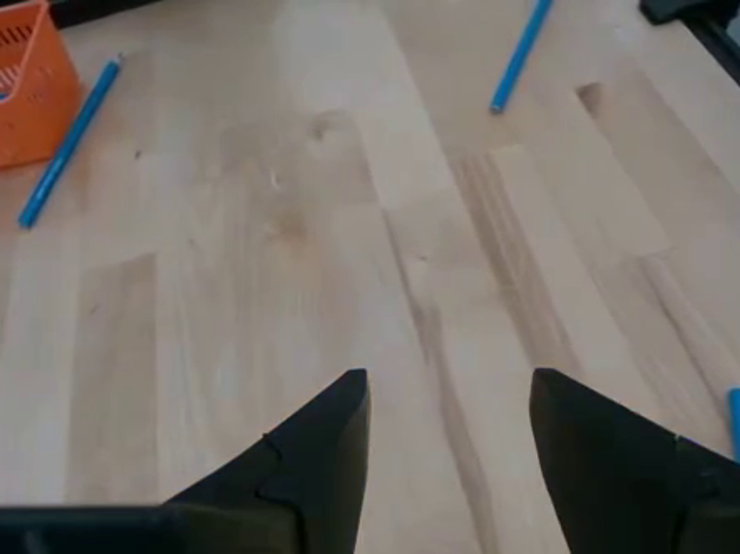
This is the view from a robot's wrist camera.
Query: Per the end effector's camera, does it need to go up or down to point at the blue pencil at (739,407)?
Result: down
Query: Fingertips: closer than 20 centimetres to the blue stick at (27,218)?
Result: no
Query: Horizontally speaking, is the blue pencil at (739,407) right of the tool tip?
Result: yes
